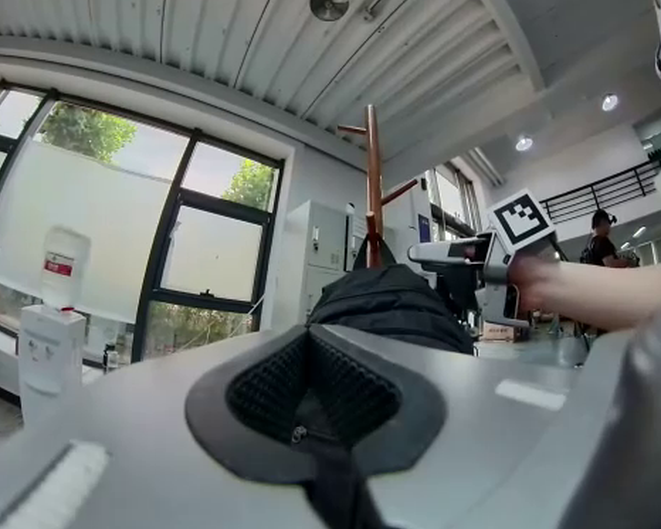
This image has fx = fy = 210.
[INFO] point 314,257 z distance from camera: 140 cm
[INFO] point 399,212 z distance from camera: 285 cm
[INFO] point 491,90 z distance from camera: 141 cm
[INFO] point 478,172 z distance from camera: 567 cm
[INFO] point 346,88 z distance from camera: 153 cm
